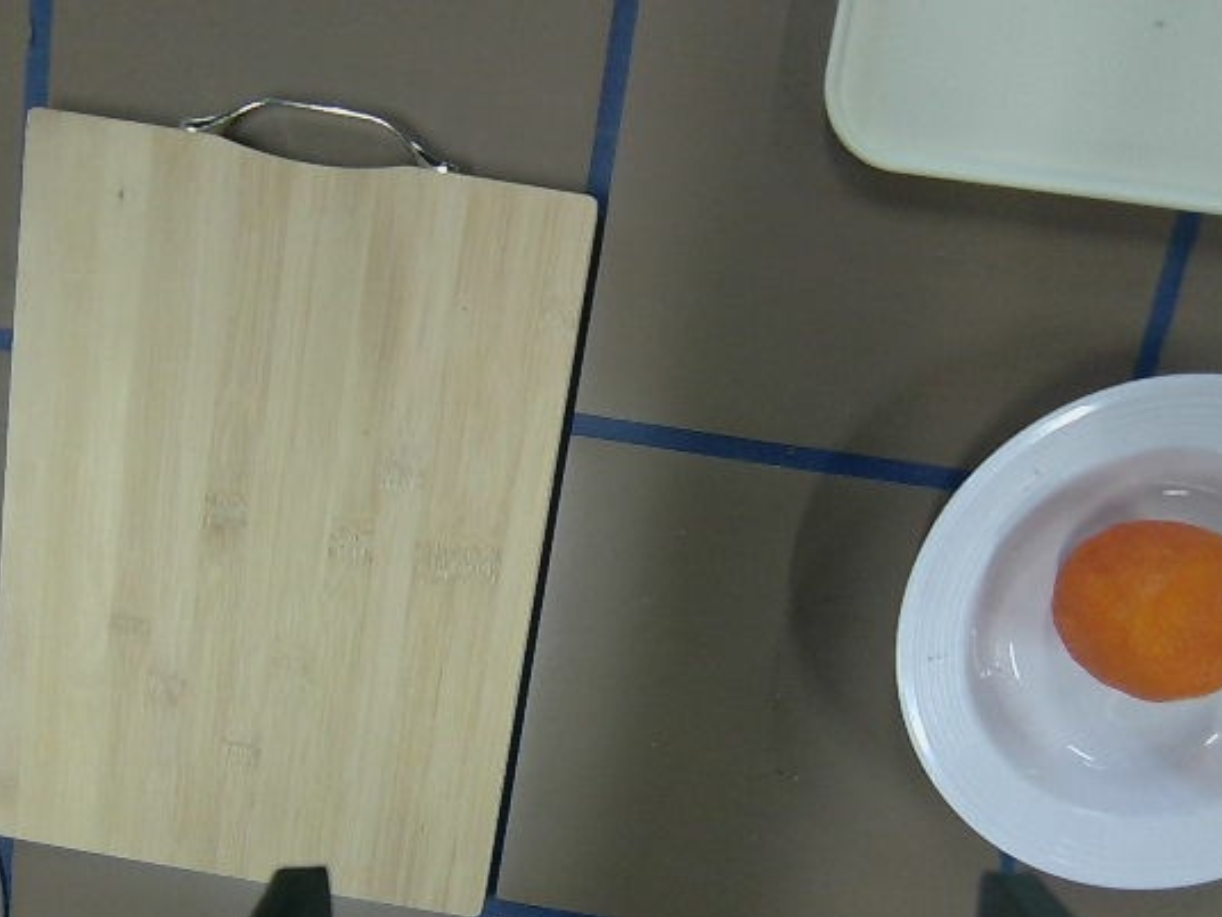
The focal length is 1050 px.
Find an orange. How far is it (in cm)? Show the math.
Position in the image: (1159, 598)
Endpoints: (1159, 521), (1159, 699)
Apparent span = 699 - 521 = 178 px
Real span ~ 7.1 cm
Depth = focal length * real span / apparent span = 1050 * 7.1 / 178 = 41.9 cm
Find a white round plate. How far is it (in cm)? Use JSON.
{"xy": [1106, 788], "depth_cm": 46.9}
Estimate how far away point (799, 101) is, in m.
0.43
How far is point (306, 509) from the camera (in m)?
0.47
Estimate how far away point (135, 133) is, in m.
0.45
